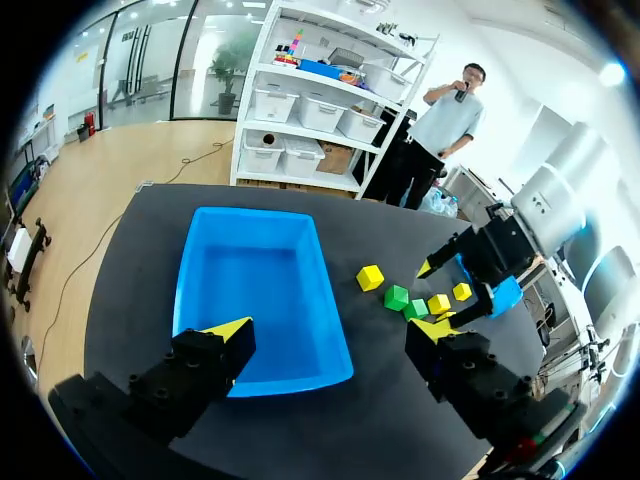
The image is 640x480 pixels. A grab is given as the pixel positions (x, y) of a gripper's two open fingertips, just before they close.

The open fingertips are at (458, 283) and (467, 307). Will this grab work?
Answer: Yes

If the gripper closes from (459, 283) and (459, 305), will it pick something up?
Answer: Yes

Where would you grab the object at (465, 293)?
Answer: [[449, 284], [469, 303]]

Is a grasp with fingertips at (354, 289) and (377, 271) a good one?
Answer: Yes

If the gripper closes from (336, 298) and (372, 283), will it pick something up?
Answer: No

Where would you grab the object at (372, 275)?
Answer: [[363, 263], [368, 300]]

